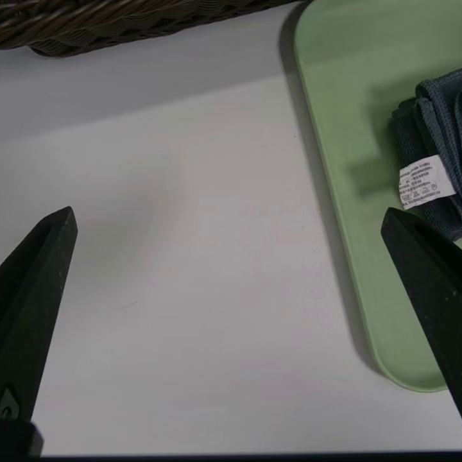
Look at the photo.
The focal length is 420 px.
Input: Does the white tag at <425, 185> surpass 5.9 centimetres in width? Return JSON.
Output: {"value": false}
